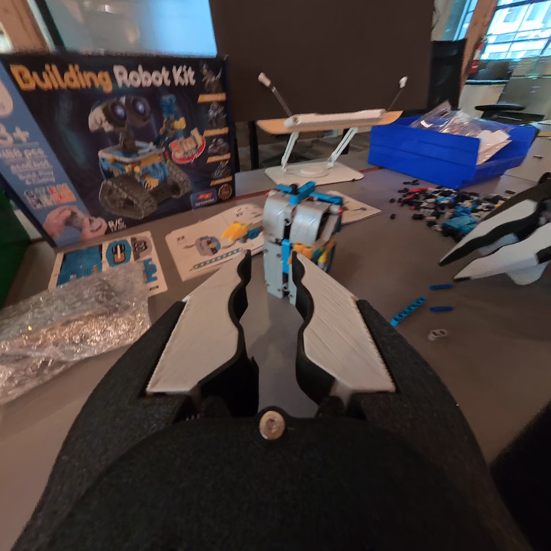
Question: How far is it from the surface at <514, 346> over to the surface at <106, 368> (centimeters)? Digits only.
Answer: 37.6

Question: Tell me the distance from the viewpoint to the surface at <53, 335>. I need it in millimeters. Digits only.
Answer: 187

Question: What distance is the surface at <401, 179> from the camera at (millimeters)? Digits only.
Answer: 572

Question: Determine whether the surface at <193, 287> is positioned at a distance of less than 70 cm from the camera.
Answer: yes

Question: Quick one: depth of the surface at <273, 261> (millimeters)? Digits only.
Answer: 244

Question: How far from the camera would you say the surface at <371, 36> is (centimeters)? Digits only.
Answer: 43.8

